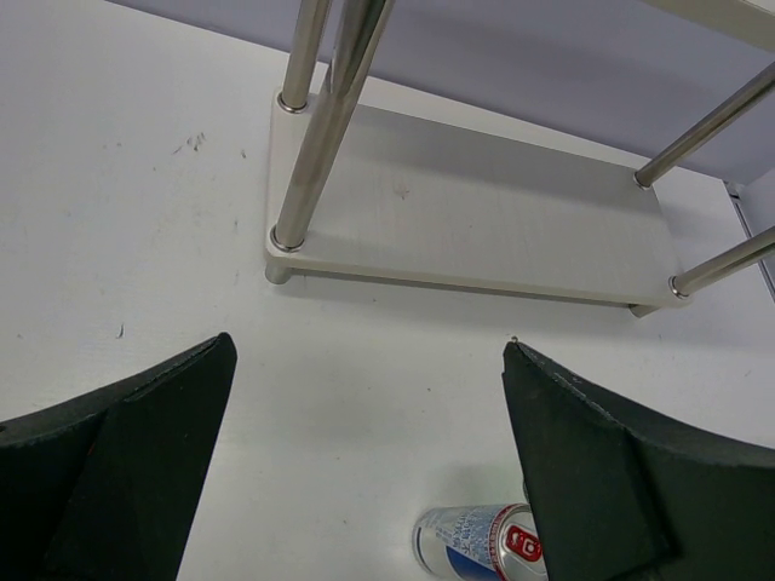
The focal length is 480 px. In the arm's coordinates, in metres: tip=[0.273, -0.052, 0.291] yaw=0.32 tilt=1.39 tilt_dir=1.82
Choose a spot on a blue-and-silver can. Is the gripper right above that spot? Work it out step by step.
Blue-and-silver can: pixel (478, 542)
Where the gripper would land: (257, 469)
Offset right in the picture ≈ 0.137 m
Offset up in the picture ≈ -0.052 m
Picture right, in the arm's axes = (cos(yaw), sin(yaw)) = (cos(0.32), sin(0.32)) = (0.949, 0.315)
Picture up, in the arm's axes = (-sin(yaw), cos(yaw)) = (-0.315, 0.949)
Move = offset right · picture right + offset up · picture up = 0.137 · (0.949, 0.315) + (-0.052) · (-0.315, 0.949) = (0.146, -0.006) m
New position = tip + move = (0.273, -0.052) + (0.146, -0.006) = (0.419, -0.058) m
Length of the move = √(0.146² + (-0.006)²) = 0.146 m
Lined up (within 0.02 m)? 0.146 ≥ 0.02, so no
